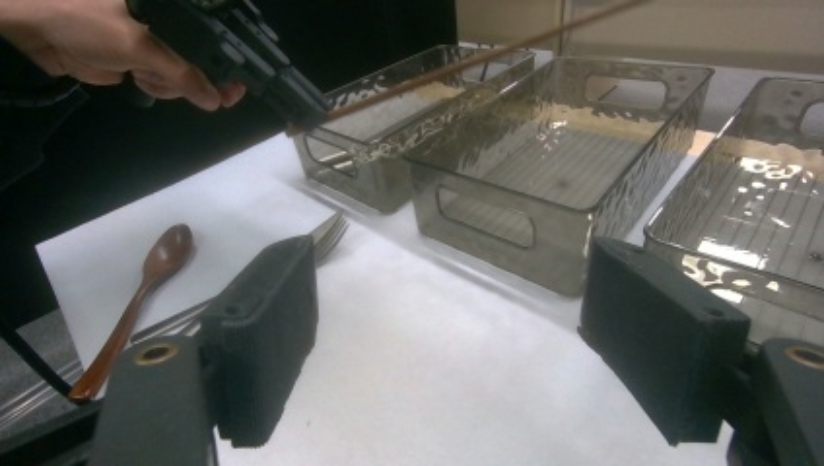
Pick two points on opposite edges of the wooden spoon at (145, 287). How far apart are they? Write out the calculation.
Actual size ≈ 17.3 cm
Opposite edges: (72, 398), (188, 225)
Apparent size = sqrt((188 - 72)^2 + (398 - 225)^2) = 208 px
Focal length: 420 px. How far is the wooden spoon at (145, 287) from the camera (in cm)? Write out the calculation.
Depth = focal length * actual size / apparent size = 420 * 17.3 / 208 = 34.9 cm
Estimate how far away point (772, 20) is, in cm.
54.5
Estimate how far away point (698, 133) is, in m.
0.441
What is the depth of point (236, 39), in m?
0.271
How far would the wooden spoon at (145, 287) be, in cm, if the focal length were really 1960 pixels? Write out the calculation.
Depth = focal length * actual size / apparent size = 1960 * 17.3 / 208 = 163.0 cm
